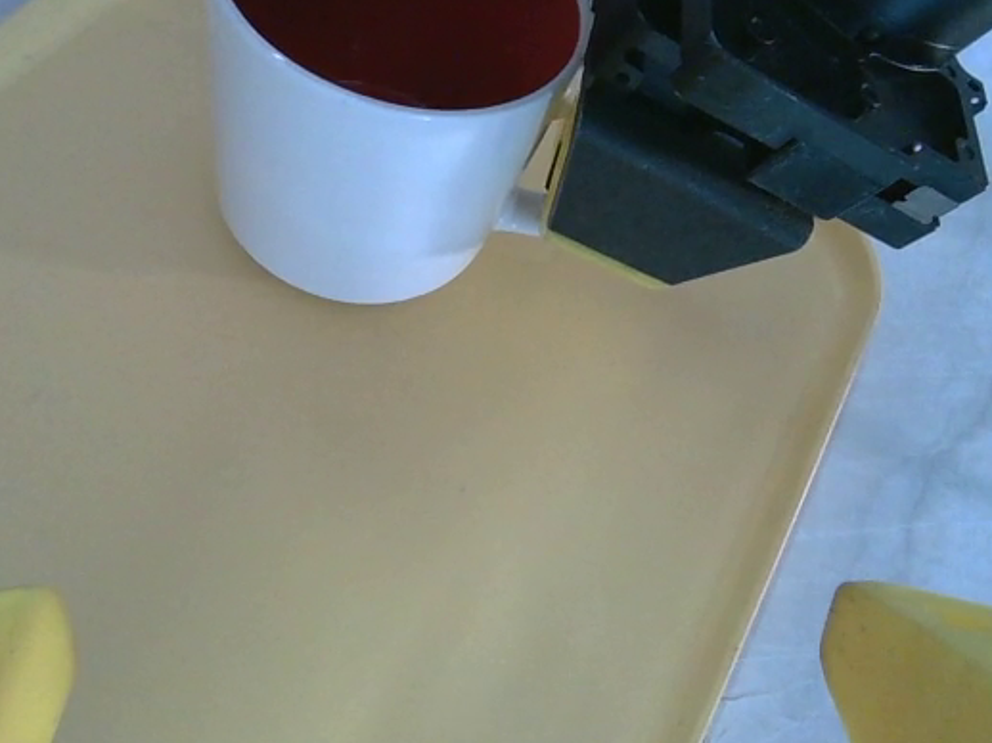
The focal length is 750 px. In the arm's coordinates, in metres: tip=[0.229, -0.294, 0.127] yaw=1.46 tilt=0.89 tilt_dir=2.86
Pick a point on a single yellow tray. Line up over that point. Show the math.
Single yellow tray: at (318, 514)
Spot straight below the gripper: (357, 654)
Offset right in the picture ≈ -0.011 m
Offset up in the picture ≈ 0.034 m
Picture right, in the arm's axes = (cos(yaw), sin(yaw)) = (cos(1.46), sin(1.46)) = (0.111, 0.994)
Picture up, in the arm's axes = (-sin(yaw), cos(yaw)) = (-0.994, 0.111)
Move = offset right × picture right + offset up × picture up = -0.011 × (0.111, 0.994) + 0.034 × (-0.994, 0.111) = (-0.035, -0.007) m
Goal = tip + move = (0.229, -0.294) + (-0.035, -0.007) = (0.194, -0.301) m
Distance to move = √((-0.035)² + (-0.007)²) = 0.036 m
Already lined up (within 0.02 m)? 0.036 ≥ 0.02, so no
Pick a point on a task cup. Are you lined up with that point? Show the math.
Task cup: at (376, 169)
Spot straight below the gripper: (357, 654)
Offset right in the picture ≈ -0.008 m, ignoring height (the point only appears right of the landing spot because of the viewpoint)
Offset up in the picture ≈ 0.090 m
Picture right, in the arm's axes = (cos(yaw), sin(yaw)) = (cos(1.46), sin(1.46)) = (0.111, 0.994)
Picture up, in the arm's axes = (-sin(yaw), cos(yaw)) = (-0.994, 0.111)
Move = offset right × picture right + offset up × picture up = -0.008 × (0.111, 0.994) + 0.090 × (-0.994, 0.111) = (-0.090, 0.002) m
Goal = tip + move = (0.229, -0.294) + (-0.090, 0.002) = (0.139, -0.292) m
Distance to move = √((-0.090)² + 0.002²) = 0.090 m
Lined up (within 0.02 m)? 0.090 ≥ 0.02, so no
